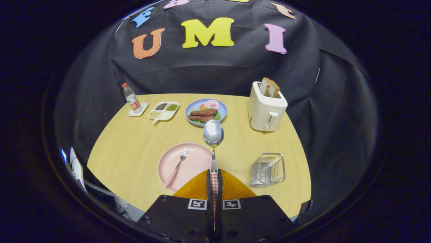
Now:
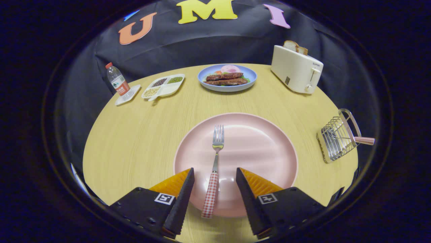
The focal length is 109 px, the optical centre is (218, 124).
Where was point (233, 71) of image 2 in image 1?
[214, 106]
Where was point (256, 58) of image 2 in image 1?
[243, 89]
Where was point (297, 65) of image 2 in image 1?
[257, 109]
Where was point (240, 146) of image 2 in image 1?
[191, 162]
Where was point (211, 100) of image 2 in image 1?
[189, 130]
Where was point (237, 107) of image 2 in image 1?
[201, 138]
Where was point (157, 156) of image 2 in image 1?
[152, 158]
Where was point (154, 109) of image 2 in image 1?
[155, 128]
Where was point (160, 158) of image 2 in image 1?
[153, 159]
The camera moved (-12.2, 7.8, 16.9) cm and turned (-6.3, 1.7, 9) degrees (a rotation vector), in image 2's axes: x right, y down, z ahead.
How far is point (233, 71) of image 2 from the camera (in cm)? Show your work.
Same point in image 1: (214, 106)
Lens distortion: too large to triangulate
Depth ≈ 37.6 cm
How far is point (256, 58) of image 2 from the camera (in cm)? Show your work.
Same point in image 1: (243, 89)
Lens distortion: too large to triangulate
Depth ≈ 53.1 cm
